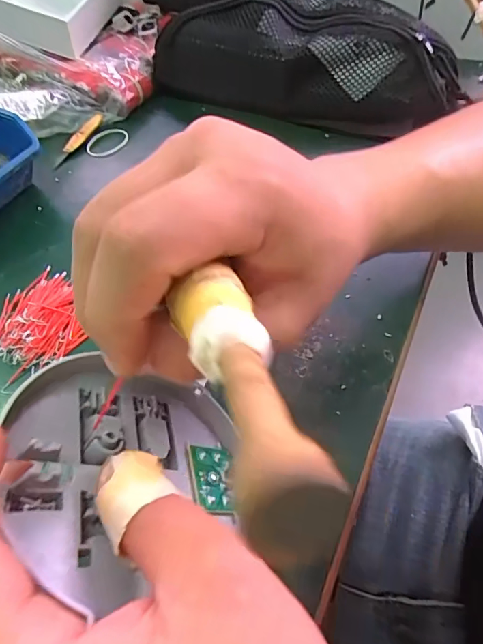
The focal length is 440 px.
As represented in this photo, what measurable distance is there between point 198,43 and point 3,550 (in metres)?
0.438

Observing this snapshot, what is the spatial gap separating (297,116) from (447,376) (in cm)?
95.0

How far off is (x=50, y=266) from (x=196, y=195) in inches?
10.33

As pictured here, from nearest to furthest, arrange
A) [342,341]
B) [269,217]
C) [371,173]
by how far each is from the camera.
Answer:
[269,217]
[371,173]
[342,341]

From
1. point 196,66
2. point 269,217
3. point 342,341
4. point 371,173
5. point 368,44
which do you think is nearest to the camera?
point 269,217

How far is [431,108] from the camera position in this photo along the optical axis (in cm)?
38.6

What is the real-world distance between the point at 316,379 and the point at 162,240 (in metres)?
0.183

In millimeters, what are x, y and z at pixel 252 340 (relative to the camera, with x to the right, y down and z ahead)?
(3, 4, 98)

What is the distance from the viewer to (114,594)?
0.436 feet

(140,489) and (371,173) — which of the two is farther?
(371,173)

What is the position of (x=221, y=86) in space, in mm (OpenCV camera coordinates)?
(-20, -229, 429)

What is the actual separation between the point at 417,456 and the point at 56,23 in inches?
20.92

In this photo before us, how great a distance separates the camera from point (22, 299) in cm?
32.1

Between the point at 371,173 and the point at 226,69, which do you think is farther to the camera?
the point at 226,69

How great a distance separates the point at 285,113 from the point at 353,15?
96 millimetres

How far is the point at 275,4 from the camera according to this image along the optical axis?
38.4 centimetres

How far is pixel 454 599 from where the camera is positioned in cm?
28.9

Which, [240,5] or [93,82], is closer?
[240,5]

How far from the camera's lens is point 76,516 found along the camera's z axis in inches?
5.92

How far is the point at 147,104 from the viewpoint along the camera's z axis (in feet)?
1.484

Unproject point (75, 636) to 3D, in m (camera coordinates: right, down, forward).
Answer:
(-0.039, 0.074, 0.104)

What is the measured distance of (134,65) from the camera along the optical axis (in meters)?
0.445

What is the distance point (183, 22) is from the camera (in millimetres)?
411
